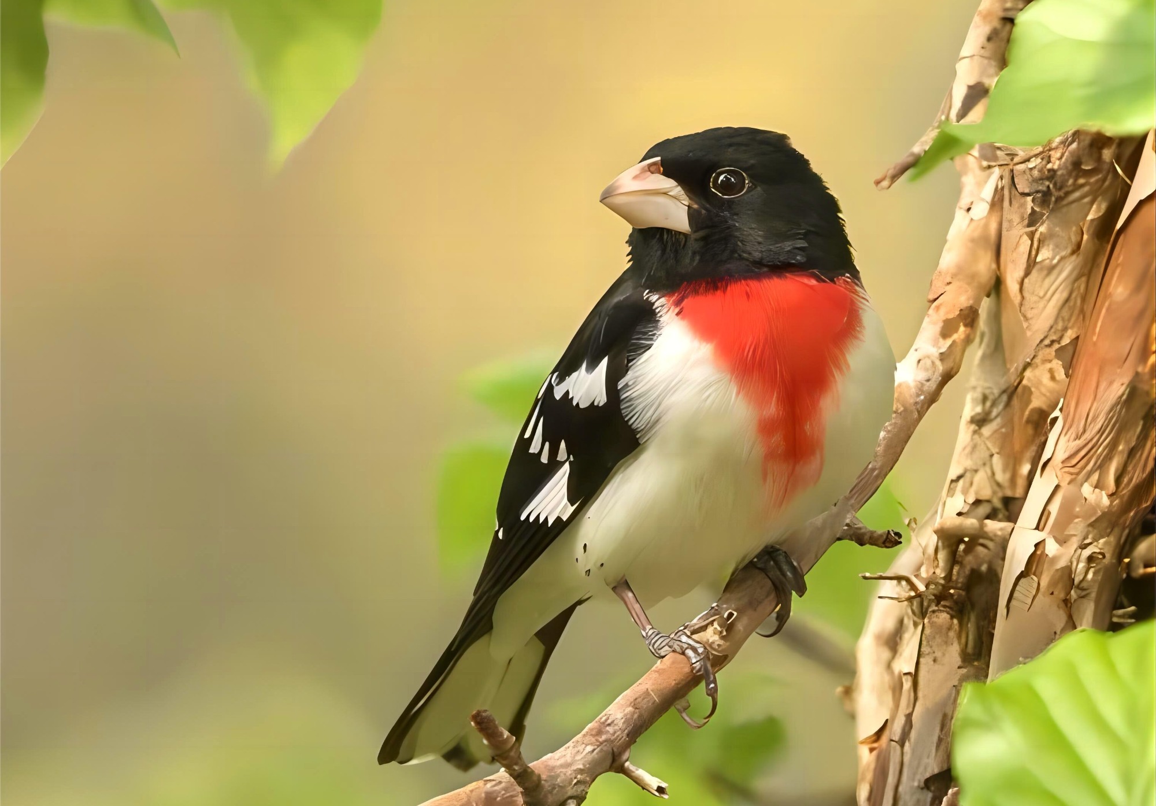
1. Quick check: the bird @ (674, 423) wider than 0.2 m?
no
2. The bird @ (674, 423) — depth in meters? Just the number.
0.364
